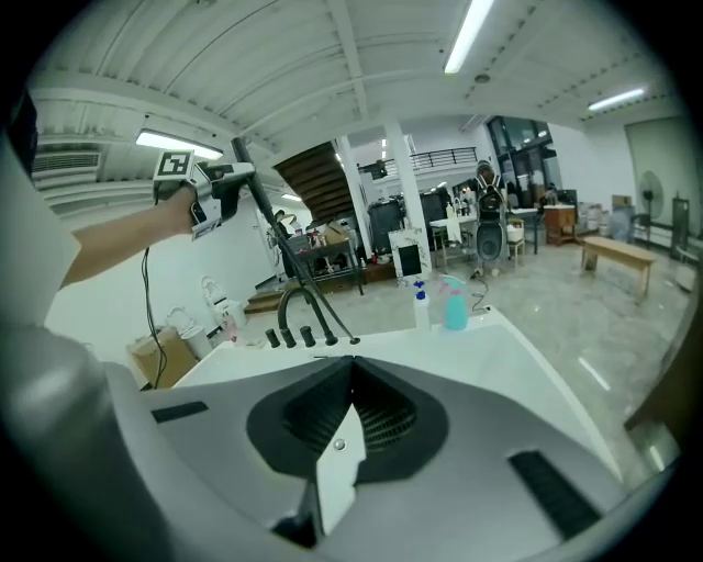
For this image, is the camera closer to the spot located at column 282, row 314 or not, when compared with the spot at column 330, row 294? Reply YES or NO. Answer: YES
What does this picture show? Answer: A fisheye view over a gripper shows a white tub with black fixtures and two spray bottles on its rim, an arm holding a device on the left, and a large workshop-like room behind.
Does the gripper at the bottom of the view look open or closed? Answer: It is hard to tell from this view whether the gripper is open or closed.
Farther one, the spot at column 302, row 348 or the spot at column 264, row 257? Answer: the spot at column 264, row 257
Straight-line distance, the spot at column 264, row 257 to the spot located at column 282, row 314, in meters? Answer: 4.23 m
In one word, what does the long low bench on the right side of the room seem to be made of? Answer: Wood
Say how much deeper the spot at column 411, row 191 sits than the spot at column 413, row 317. Use meters. Answer: 0.65 m
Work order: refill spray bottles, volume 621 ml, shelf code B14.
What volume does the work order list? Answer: 621 ml
